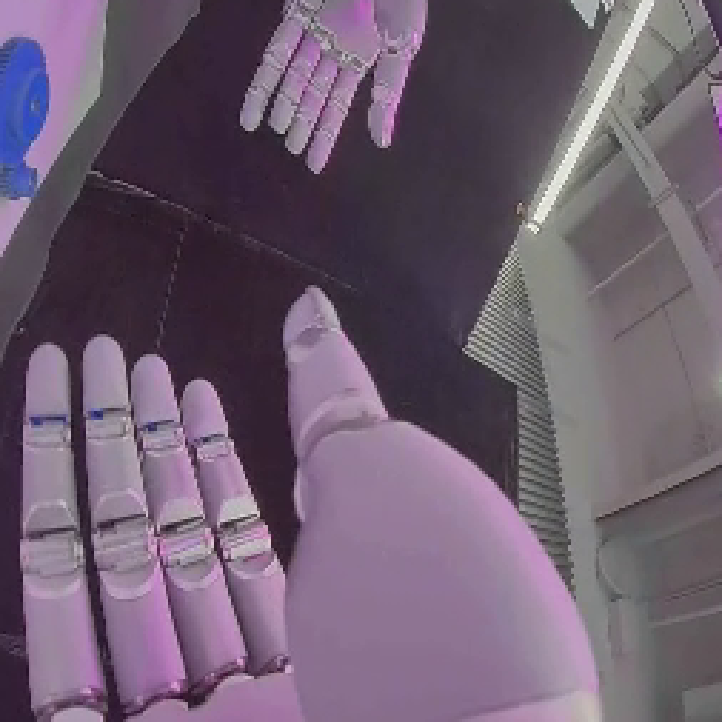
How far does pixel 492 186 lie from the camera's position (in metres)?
1.105

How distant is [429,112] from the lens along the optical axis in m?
0.986

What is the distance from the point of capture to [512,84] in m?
0.978

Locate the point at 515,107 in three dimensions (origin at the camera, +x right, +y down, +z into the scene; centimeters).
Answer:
(44.6, -59.4, 100.6)

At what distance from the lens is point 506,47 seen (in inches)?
36.58

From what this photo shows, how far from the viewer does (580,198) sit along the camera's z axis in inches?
115.88

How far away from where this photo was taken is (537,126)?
1.041 metres

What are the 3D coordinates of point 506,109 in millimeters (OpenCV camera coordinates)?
(419, -585, 1009)

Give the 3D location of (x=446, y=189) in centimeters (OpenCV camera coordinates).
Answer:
(24.6, -39.5, 107.2)

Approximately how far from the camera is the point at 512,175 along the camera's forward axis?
109.6 cm

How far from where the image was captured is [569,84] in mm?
996

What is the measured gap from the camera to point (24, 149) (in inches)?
6.32
